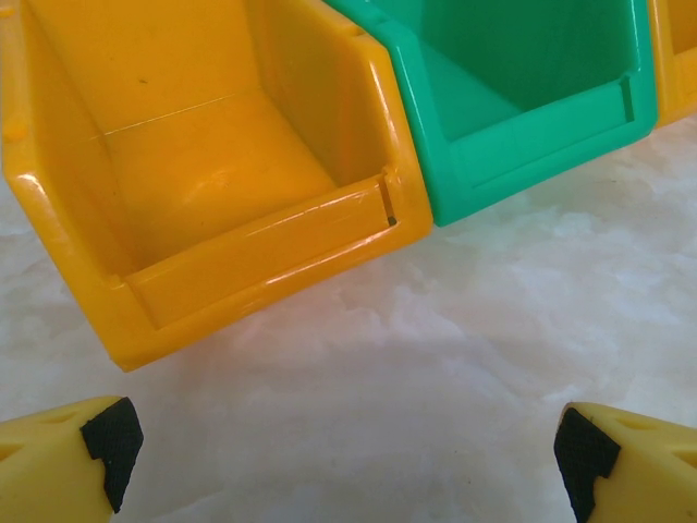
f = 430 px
From the lens, point (x=474, y=143) is about 15.8 cm away.
distance from point (x=443, y=60) to point (x=268, y=274) is roughly 21.5 cm
Relative to the camera, point (x=229, y=471) sits at a depth of 14.0 cm.
